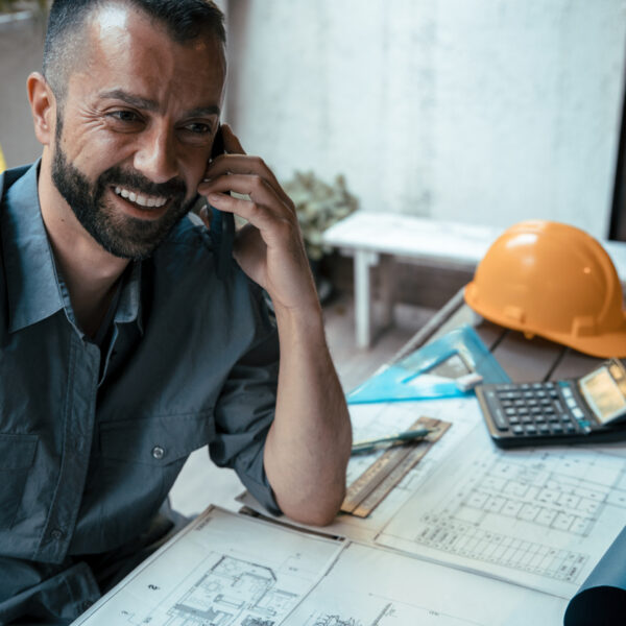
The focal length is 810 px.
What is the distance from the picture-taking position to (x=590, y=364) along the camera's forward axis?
1.70 meters

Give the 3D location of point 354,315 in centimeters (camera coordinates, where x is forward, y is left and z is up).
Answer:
(409, -21, -1)

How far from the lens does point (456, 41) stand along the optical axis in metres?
3.77

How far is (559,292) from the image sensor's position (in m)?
1.74

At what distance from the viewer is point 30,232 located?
1.19m

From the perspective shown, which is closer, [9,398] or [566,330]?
[9,398]

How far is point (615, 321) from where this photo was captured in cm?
176

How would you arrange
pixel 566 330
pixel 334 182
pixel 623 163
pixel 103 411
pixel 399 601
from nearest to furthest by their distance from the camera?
1. pixel 399 601
2. pixel 103 411
3. pixel 566 330
4. pixel 623 163
5. pixel 334 182

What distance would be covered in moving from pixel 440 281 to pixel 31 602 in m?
3.13

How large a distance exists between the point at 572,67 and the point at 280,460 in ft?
9.50

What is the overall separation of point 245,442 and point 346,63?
314 centimetres

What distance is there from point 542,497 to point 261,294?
0.56 m

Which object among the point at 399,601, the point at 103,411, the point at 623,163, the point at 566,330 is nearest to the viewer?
the point at 399,601

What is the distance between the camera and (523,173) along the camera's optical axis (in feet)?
12.5

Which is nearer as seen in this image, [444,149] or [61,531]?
[61,531]

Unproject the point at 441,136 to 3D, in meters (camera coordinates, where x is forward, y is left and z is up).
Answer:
(3.94, -0.63, 0.86)

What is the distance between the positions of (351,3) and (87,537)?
3.35m

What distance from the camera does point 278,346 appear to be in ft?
4.49

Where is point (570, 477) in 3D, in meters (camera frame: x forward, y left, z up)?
(1.30, -0.41, -0.26)

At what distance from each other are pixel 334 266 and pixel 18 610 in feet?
10.8

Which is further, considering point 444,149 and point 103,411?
point 444,149

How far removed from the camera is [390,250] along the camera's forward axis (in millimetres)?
3529

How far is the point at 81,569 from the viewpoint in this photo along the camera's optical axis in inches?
48.5
